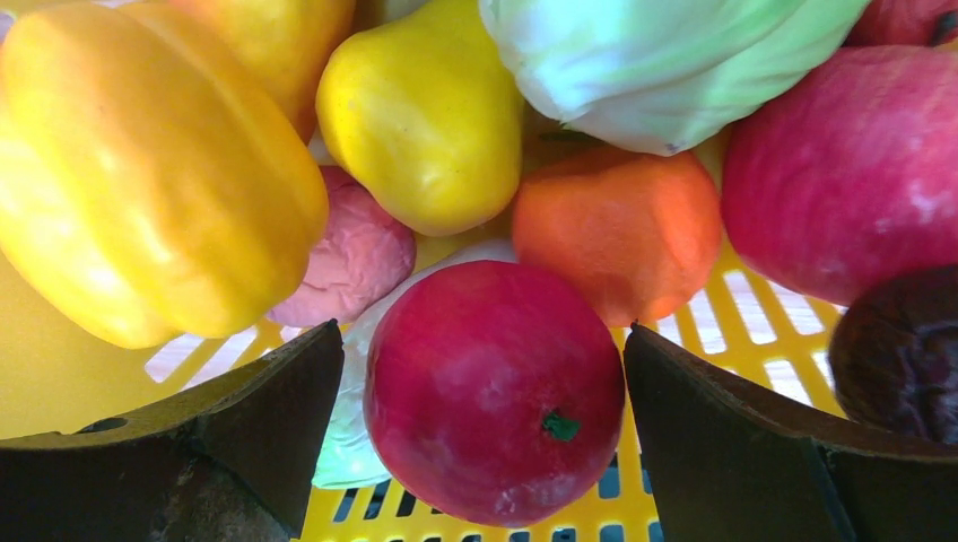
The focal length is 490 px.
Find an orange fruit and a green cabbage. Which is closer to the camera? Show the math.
Orange fruit: at (616, 232), depth ≈ 14.5 cm
Green cabbage: at (668, 58), depth ≈ 10.1 cm
Compare the depths: 10.1 < 14.5
Closer: green cabbage
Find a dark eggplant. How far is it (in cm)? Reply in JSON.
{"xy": [898, 351], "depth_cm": 10.3}
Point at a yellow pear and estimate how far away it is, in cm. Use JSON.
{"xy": [424, 113], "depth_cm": 14.3}
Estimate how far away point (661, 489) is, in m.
0.117
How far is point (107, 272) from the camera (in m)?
0.116
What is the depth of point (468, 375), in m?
0.117
